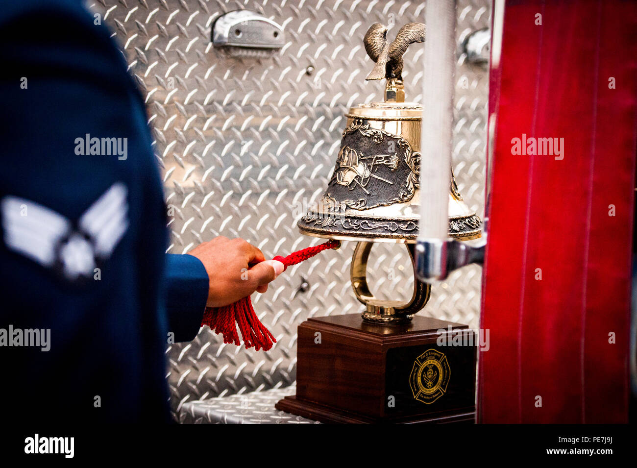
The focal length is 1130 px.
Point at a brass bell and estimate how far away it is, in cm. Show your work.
Position in the image: (382, 181)
Opposite edges: (379, 321), (384, 28)
Size in pixels = √((384 - 379)² + (321 - 28)²) = 293 px
Physical size ≈ 42.4 cm
Depth = focal length · physical size / size in pixels = 1130 · 42.4 / 293 = 163.5 cm
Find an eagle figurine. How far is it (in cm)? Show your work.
Position in the image: (390, 50)
Opposite edges: (365, 78), (414, 23)
Size in pixels = √((414 - 365)² + (78 - 23)²) = 74 px
Physical size ≈ 10.8 cm
Depth = focal length · physical size / size in pixels = 1130 · 10.8 / 74 = 164.9 cm
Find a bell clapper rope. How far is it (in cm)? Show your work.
Position in the image: (247, 312)
Opposite edges: (224, 337), (332, 239)
Size in pixels = √((332 - 224)² + (337 - 239)²) = 146 px
Physical size ≈ 19.7 cm
Depth = focal length · physical size / size in pixels = 1130 · 19.7 / 146 = 152.5 cm
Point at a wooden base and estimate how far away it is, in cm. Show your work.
Position in the image: (384, 371)
Opposite edges: (297, 371), (475, 373)
Size in pixels = √((475 - 297)² + (373 - 371)²) = 178 px
Physical size ≈ 26.3 cm
Depth = focal length · physical size / size in pixels = 1130 · 26.3 / 178 = 167.0 cm
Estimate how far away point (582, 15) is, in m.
1.12
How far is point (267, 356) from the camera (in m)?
1.90
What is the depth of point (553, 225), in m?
1.14
